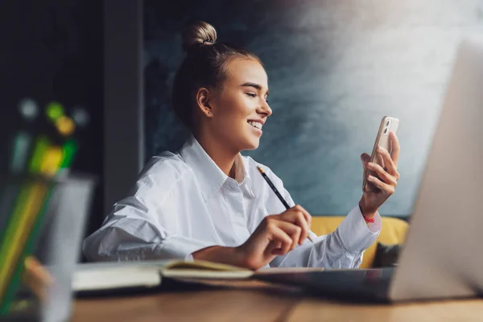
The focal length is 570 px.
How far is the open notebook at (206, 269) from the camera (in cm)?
57.1
